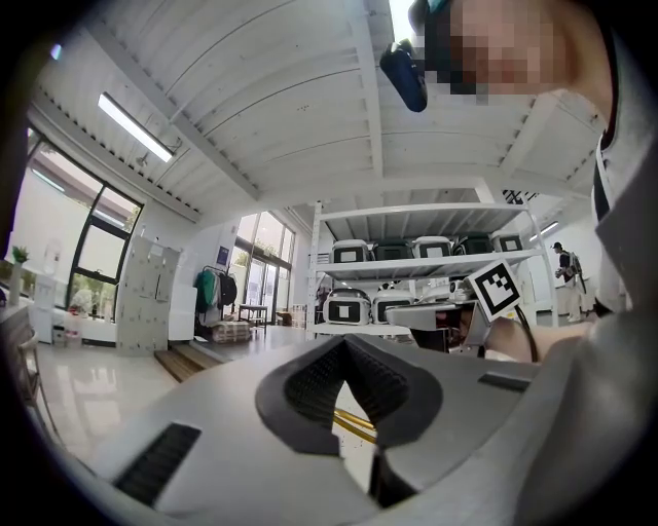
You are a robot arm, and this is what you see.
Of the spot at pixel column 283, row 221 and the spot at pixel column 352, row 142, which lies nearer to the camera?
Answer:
The spot at pixel column 352, row 142, by the look of it.
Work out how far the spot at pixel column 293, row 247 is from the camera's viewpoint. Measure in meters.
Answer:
5.37m, roughly.
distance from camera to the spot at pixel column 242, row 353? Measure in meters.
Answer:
Roughly 1.90m.
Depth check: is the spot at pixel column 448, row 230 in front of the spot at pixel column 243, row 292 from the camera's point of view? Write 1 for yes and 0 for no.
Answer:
1
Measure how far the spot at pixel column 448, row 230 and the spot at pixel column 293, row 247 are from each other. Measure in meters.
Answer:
roughly 4.82m
